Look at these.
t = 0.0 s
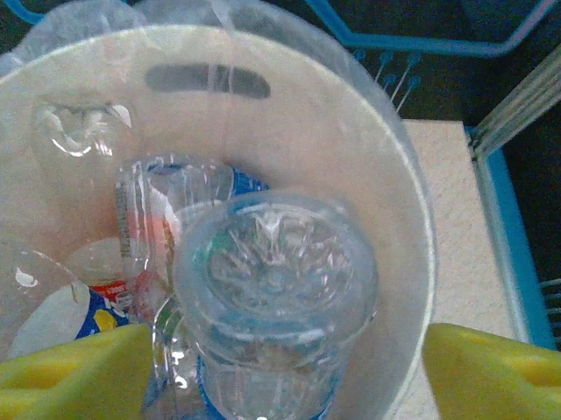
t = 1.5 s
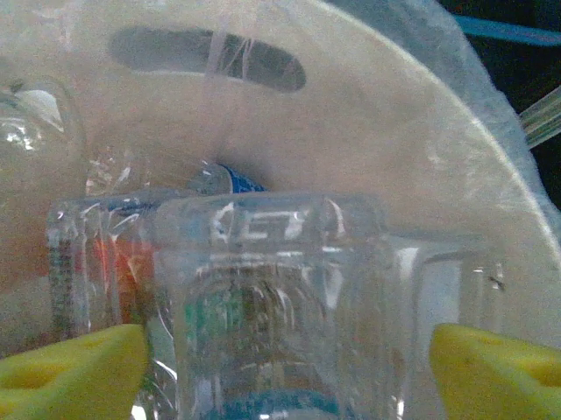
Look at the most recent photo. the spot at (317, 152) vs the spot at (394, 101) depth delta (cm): 6.2
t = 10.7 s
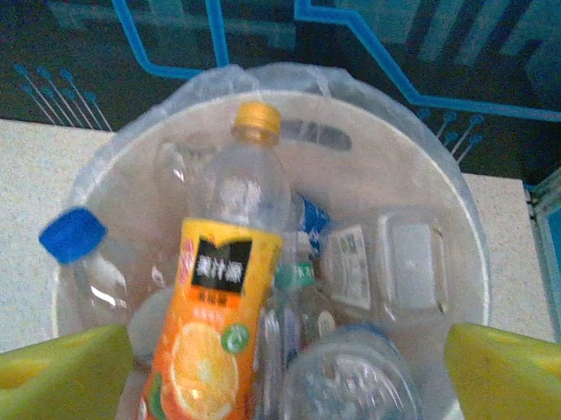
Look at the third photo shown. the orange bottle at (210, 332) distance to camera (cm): 18.1
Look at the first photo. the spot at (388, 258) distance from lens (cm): 20.6
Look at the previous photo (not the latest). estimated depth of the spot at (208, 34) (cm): 14.4
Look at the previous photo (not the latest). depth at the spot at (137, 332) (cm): 8.8
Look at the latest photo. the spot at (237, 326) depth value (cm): 18.5
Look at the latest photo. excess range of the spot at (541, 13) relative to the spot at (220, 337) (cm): 16.6
